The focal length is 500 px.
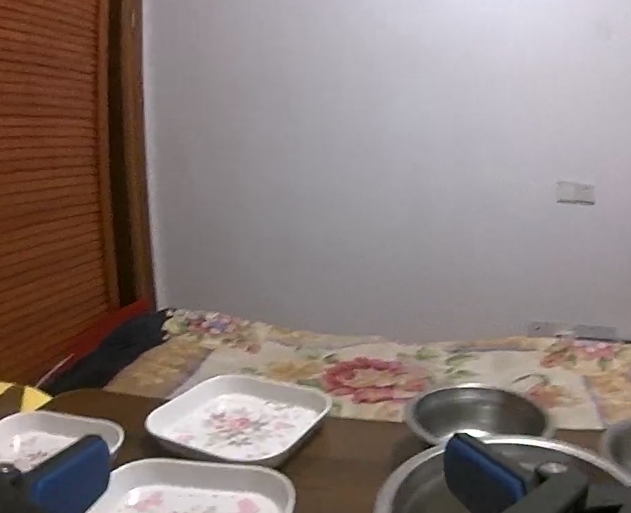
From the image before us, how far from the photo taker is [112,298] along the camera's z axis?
1344mm

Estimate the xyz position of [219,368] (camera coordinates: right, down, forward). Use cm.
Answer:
(-24.0, 27.8, 124.0)

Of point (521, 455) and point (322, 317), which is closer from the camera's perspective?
point (521, 455)

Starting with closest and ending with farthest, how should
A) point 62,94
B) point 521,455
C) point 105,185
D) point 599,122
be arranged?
point 521,455 < point 62,94 < point 105,185 < point 599,122

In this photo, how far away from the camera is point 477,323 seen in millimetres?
2116

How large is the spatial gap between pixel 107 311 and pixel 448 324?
1.424 metres

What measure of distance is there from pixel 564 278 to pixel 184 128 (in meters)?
1.832

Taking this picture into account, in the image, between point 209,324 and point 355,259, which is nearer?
point 209,324

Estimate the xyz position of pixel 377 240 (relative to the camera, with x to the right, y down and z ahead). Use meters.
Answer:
(0.263, -0.070, 2.170)

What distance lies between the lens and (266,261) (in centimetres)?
230.9

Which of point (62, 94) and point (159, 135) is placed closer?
point (62, 94)

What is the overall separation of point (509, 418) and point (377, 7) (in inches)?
78.59

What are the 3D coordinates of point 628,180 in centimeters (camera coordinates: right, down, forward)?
(132.7, -36.0, 184.6)

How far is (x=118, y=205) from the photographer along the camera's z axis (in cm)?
133.7

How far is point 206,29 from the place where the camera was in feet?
7.184

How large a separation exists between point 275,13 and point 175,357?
1611 millimetres

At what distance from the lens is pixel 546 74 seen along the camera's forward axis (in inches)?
73.74

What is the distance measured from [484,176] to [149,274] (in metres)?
1.601

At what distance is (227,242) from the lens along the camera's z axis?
7.682 feet

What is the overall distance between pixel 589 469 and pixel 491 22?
2052 mm

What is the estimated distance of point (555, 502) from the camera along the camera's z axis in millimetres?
73

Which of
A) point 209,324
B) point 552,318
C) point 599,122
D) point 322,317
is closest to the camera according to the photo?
point 209,324

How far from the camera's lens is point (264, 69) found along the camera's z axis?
2162 millimetres
